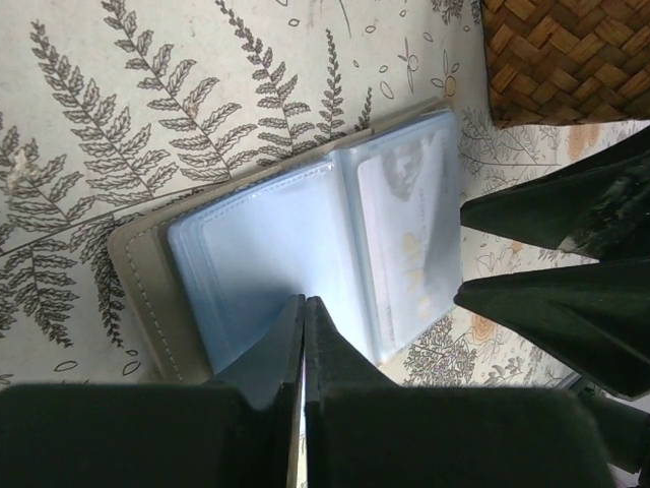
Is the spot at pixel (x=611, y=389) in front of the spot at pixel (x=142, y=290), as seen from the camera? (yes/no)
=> No
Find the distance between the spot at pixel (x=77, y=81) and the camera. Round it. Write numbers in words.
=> Ten centimetres
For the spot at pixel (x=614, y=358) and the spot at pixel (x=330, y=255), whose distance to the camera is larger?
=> The spot at pixel (x=614, y=358)
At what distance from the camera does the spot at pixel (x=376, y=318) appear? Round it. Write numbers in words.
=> Eighteen centimetres
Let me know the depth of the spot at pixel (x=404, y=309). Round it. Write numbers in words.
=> Nineteen centimetres
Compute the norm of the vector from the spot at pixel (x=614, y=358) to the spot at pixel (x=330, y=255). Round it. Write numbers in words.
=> Thirteen centimetres
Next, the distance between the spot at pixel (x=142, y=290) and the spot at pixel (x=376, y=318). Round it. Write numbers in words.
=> Ten centimetres
